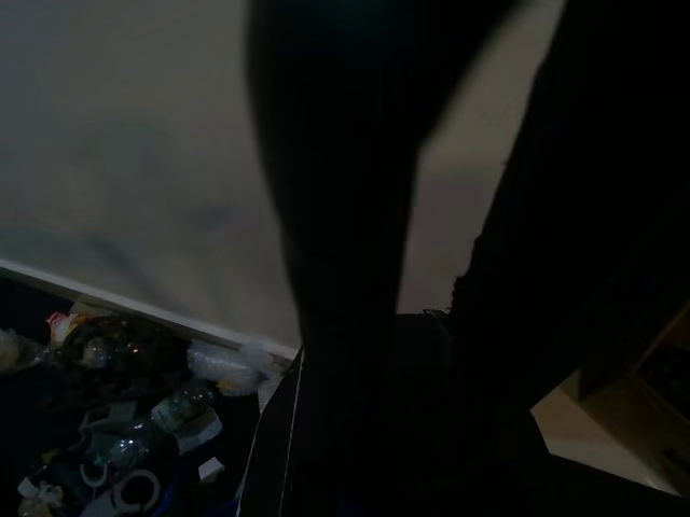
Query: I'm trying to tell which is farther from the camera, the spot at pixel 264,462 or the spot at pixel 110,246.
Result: the spot at pixel 110,246
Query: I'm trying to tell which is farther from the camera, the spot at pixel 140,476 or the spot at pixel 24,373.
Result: the spot at pixel 24,373
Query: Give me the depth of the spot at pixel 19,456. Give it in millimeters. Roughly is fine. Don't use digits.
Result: four hundred seven millimetres
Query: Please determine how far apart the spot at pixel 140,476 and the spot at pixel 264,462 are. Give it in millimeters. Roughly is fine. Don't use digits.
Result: three hundred ninety-five millimetres
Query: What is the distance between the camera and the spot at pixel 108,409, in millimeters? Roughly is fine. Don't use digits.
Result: four hundred ten millimetres
